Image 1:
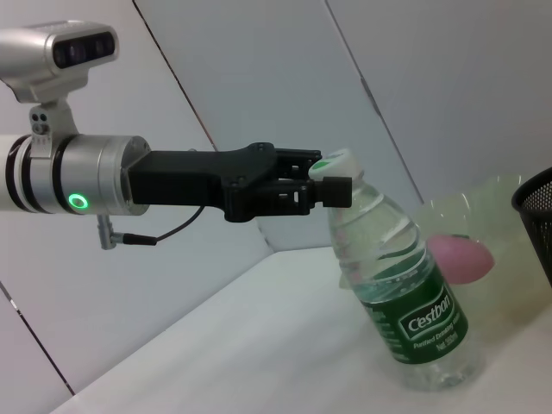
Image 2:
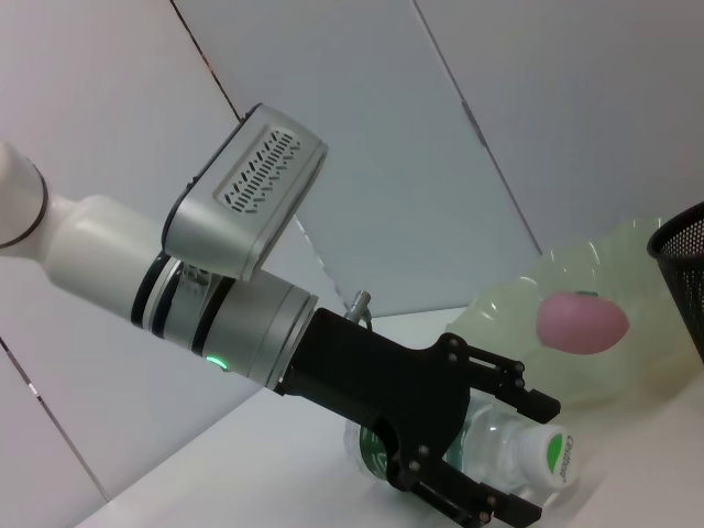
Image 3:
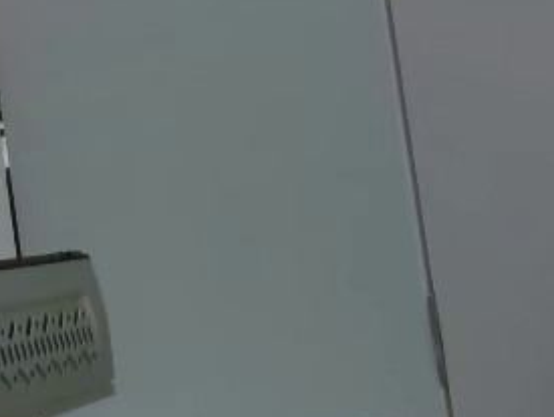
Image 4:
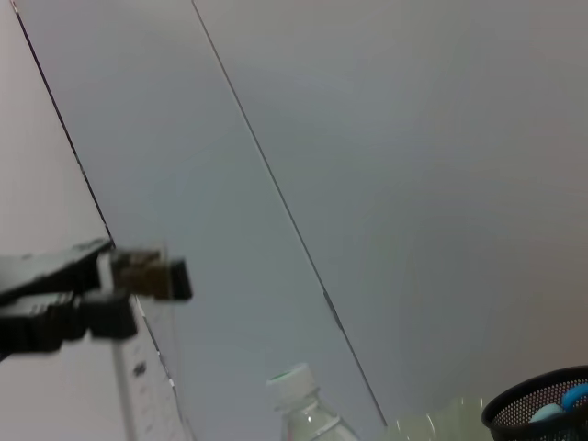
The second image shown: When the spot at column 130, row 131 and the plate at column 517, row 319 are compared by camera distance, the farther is the spot at column 130, row 131.
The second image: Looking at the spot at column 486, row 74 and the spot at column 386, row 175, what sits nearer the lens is the spot at column 486, row 74.
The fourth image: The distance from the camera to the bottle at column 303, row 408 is 363mm.
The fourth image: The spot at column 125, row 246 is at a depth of 931mm.
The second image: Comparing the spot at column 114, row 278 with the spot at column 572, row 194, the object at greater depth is the spot at column 572, row 194.
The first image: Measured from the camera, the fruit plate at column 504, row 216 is 524mm away.
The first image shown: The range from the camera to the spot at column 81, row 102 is 845mm.
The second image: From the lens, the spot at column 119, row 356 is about 842mm away.
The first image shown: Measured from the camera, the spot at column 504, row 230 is 526mm away.
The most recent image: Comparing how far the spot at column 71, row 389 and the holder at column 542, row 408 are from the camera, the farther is the spot at column 71, row 389.
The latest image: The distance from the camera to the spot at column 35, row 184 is 908mm.
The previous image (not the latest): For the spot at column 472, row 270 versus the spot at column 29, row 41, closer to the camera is the spot at column 472, row 270.
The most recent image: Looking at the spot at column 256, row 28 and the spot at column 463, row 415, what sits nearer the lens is the spot at column 463, row 415.
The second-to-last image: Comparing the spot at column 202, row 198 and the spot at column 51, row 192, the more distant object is the spot at column 51, row 192.
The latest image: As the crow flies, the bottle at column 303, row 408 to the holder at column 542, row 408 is 150mm.
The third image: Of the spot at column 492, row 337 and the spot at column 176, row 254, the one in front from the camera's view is the spot at column 492, row 337.
